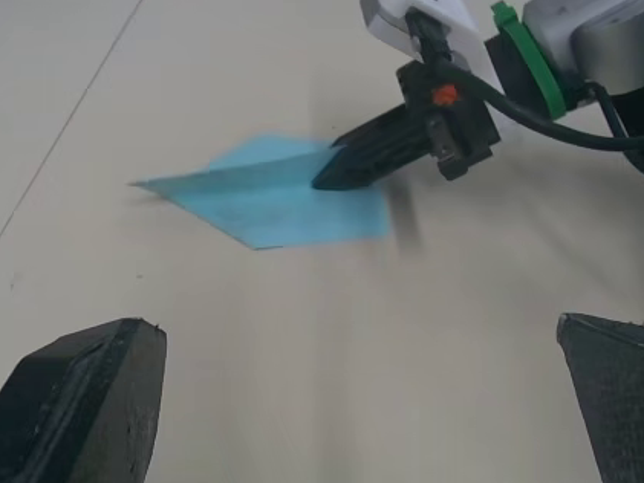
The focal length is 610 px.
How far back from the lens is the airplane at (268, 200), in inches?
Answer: 14.3
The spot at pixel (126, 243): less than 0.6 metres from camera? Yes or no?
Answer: Yes
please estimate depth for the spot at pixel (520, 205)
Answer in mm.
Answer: 358
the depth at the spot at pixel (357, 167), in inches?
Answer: 14.0
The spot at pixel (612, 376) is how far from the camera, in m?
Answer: 0.085
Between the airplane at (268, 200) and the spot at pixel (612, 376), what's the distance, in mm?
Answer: 291
